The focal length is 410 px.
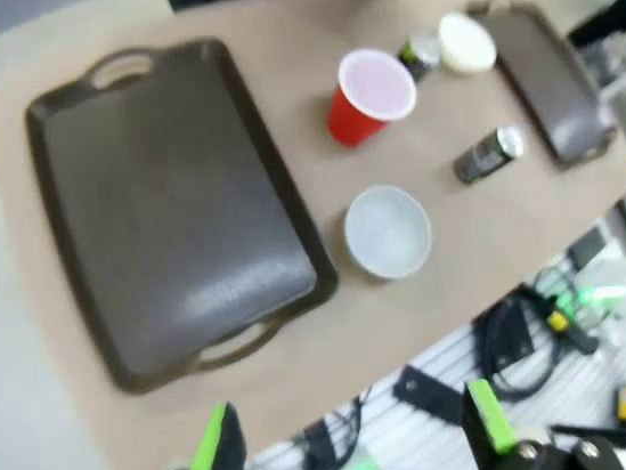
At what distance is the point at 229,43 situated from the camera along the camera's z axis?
54.7 centimetres

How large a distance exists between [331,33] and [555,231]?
1.658 feet

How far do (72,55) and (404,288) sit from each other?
1.796 ft

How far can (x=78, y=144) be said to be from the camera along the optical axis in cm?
43.7

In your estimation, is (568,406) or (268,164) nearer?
(268,164)

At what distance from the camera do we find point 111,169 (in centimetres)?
44.7

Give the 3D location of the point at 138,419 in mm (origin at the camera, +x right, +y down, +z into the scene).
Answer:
(-197, 204, 404)

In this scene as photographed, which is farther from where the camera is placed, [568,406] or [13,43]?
[13,43]

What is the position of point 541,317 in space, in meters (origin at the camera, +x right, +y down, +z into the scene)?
(0.469, 0.169, 0.752)

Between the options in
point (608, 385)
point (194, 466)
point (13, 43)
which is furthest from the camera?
point (13, 43)

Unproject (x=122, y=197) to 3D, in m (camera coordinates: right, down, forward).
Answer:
(-0.221, -0.044, 0.446)

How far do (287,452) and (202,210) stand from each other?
1.293 ft

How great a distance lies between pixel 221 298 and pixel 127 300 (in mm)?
109

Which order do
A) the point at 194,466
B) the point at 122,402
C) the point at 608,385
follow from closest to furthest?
the point at 194,466 < the point at 122,402 < the point at 608,385

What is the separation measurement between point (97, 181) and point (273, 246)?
22.5 cm

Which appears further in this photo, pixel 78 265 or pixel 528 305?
pixel 528 305

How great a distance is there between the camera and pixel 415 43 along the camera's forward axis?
48.4cm

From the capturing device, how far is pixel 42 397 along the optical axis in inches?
14.48

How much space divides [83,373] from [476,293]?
52.0 cm

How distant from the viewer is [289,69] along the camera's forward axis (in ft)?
1.864

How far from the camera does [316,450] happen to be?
599mm

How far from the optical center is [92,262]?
0.420 m

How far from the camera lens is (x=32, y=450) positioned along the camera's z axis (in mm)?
351
